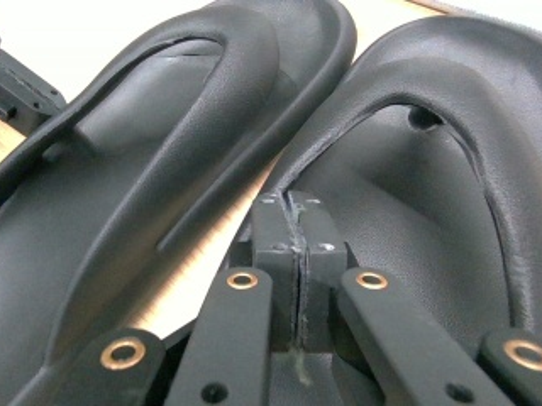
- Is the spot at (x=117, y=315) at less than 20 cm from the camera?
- yes
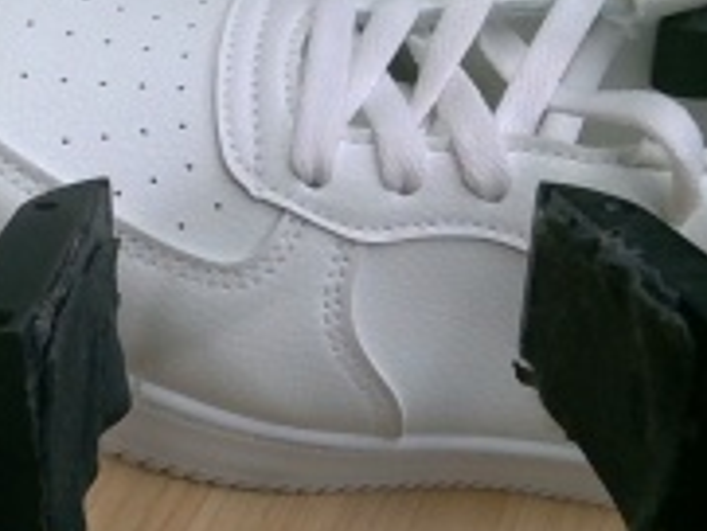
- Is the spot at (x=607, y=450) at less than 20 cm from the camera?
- yes
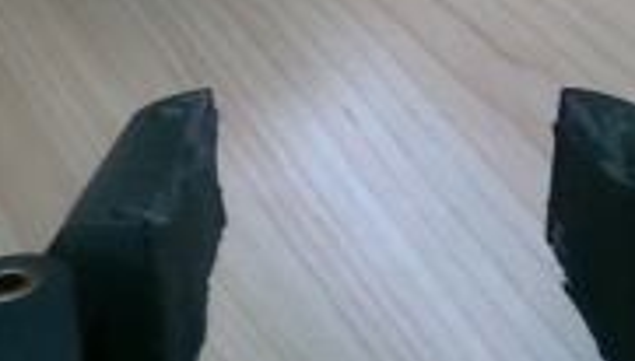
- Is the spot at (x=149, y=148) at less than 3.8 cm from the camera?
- no
